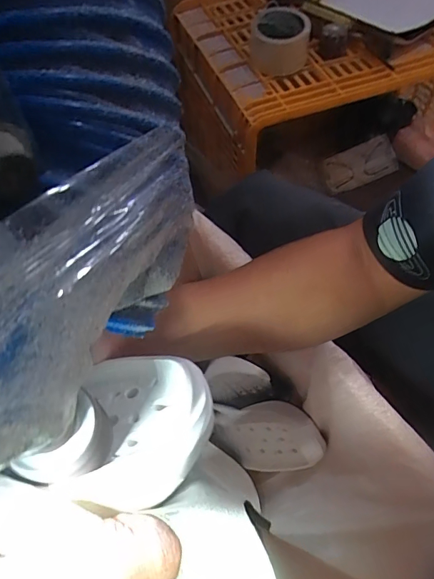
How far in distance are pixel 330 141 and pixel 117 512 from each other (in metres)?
1.068

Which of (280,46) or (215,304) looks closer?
(215,304)

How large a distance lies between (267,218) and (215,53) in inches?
17.03

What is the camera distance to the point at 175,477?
24.1 centimetres

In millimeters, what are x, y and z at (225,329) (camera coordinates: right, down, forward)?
(7, 32, 335)

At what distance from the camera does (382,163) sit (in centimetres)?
112.7

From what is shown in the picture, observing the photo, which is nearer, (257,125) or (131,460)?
(131,460)

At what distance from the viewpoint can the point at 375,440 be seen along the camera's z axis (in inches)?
17.62

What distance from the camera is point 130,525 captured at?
0.224 meters

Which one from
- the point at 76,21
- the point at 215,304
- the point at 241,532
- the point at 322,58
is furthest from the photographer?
the point at 322,58

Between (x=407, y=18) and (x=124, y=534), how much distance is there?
1.120 m

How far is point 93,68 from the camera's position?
168mm

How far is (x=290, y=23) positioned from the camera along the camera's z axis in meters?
0.728

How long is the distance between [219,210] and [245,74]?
1.108 feet

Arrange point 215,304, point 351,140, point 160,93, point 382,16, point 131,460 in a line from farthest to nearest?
point 351,140
point 382,16
point 215,304
point 131,460
point 160,93

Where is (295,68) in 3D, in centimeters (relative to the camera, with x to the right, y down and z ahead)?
(13.3, -37.1, 72.0)

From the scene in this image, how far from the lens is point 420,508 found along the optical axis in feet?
1.371

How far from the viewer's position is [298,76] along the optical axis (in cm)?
72.9

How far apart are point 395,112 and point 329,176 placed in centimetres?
24.6

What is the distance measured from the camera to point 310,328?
361mm

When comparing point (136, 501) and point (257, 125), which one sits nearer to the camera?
point (136, 501)

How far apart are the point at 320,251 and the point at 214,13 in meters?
0.729

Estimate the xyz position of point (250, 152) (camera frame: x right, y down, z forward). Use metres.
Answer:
(0.055, -0.219, 0.685)
